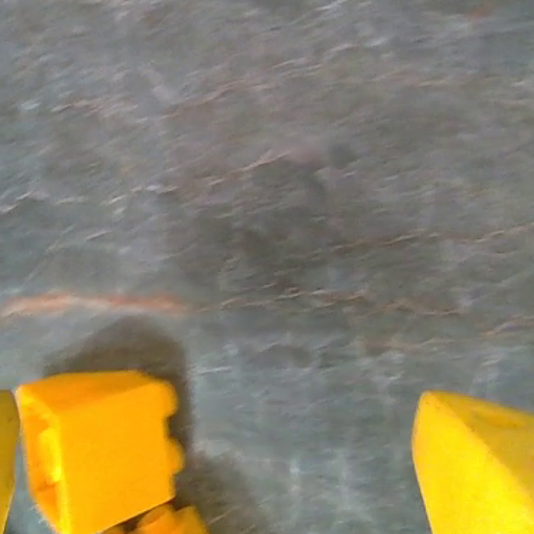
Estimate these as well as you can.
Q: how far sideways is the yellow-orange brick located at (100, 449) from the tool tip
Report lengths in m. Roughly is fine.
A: Should be 0.03 metres to the left.
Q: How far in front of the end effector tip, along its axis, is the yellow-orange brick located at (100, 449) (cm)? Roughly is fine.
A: 3 centimetres forward.
